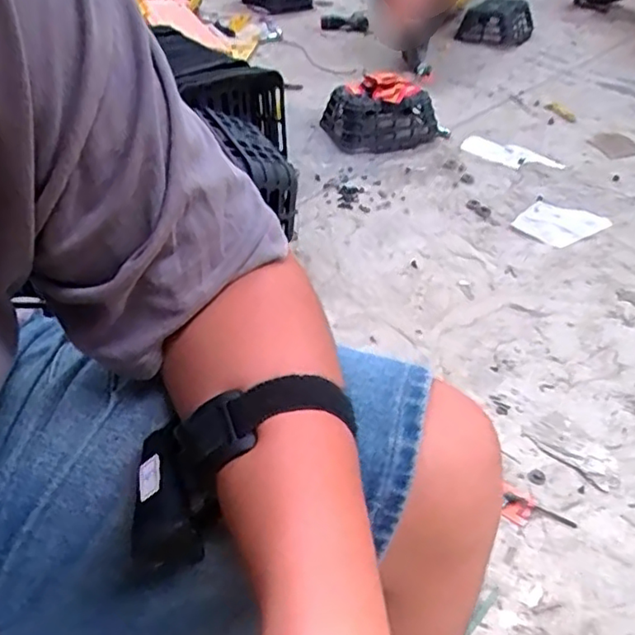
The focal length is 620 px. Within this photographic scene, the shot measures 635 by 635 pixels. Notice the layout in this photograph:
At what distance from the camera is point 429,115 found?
1.723 metres

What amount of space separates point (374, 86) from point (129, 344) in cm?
150.7

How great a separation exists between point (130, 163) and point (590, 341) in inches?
44.10

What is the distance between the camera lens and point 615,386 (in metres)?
1.111

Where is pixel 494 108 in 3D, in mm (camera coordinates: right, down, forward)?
(568, -672, 1984)

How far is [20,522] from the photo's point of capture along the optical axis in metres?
0.367

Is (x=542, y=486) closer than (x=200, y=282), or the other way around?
(x=200, y=282)

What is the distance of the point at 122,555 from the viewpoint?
0.365 m

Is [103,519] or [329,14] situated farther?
[329,14]

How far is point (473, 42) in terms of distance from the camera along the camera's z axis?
2608 millimetres

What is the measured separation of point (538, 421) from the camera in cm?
104.1

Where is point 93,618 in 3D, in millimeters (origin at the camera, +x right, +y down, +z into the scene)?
(-136, 183, 376)

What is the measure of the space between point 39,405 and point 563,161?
1.725m

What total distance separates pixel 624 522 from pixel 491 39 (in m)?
2.120

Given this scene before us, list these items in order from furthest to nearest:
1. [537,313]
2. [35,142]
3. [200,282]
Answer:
[537,313] > [200,282] > [35,142]

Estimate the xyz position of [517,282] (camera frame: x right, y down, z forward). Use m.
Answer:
(0.430, -0.075, 1.328)

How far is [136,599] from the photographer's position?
14.64 inches

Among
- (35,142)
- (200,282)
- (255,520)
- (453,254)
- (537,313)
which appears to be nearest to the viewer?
(35,142)

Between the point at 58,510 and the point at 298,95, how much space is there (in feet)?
5.876

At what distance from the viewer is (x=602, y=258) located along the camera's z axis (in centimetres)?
140.4

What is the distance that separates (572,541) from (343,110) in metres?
1.259

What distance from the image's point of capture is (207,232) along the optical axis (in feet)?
1.022
